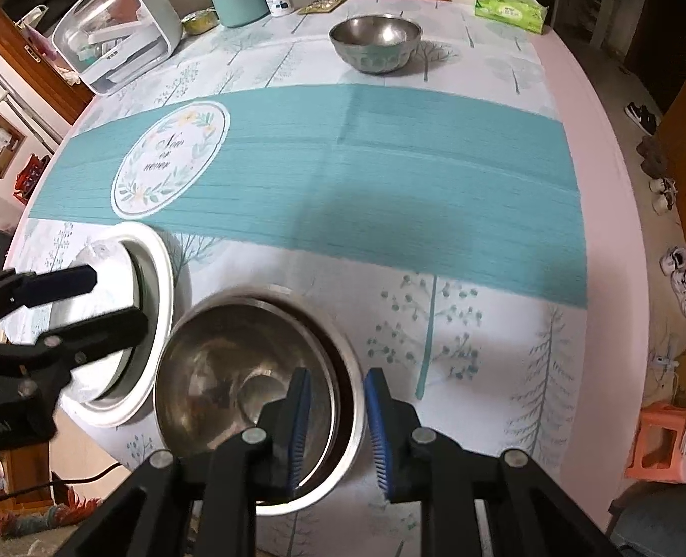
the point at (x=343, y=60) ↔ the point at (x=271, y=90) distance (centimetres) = 10.6
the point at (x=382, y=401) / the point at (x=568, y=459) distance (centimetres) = 20.1
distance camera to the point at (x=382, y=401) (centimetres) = 9.4
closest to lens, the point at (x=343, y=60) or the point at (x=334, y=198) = point at (x=334, y=198)
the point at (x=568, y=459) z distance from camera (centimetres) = 15.8
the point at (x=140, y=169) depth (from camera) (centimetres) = 34.0
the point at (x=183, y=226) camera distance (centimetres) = 28.6
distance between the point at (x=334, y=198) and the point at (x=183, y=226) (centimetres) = 16.0
